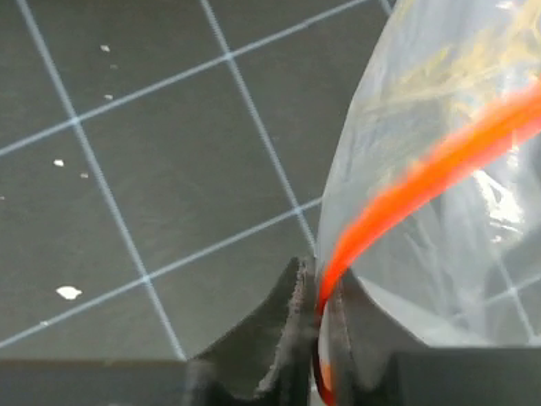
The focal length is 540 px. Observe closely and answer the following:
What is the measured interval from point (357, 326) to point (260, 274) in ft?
0.834

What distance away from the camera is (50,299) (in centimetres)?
34.9

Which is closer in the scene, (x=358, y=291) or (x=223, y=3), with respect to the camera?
(x=358, y=291)

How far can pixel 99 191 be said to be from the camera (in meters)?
0.351

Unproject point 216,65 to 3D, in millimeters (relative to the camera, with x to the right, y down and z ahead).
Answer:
(-33, -88, 352)

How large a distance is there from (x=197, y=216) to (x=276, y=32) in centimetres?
12.9

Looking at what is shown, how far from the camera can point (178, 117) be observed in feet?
1.152

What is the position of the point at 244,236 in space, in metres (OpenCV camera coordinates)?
(-0.016, 0.021, 0.348)

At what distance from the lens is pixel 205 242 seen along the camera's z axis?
0.348 m

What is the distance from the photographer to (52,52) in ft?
1.162

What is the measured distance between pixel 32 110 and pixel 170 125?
8.5 cm

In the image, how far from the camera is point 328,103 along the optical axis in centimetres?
34.9

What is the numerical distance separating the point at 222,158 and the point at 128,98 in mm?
70

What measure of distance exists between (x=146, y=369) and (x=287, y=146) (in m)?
0.318

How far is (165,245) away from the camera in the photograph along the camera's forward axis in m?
0.349

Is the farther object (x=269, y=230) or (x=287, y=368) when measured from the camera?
(x=269, y=230)

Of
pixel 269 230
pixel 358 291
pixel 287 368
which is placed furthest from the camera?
pixel 269 230

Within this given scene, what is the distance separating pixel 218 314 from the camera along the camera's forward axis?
13.65 inches

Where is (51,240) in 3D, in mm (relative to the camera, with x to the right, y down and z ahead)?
(-134, 23, 350)

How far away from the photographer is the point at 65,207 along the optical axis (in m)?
0.351

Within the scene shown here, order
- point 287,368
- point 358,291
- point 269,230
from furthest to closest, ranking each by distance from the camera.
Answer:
point 269,230
point 358,291
point 287,368

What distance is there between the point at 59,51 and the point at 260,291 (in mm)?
196

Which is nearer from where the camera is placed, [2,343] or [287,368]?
[287,368]
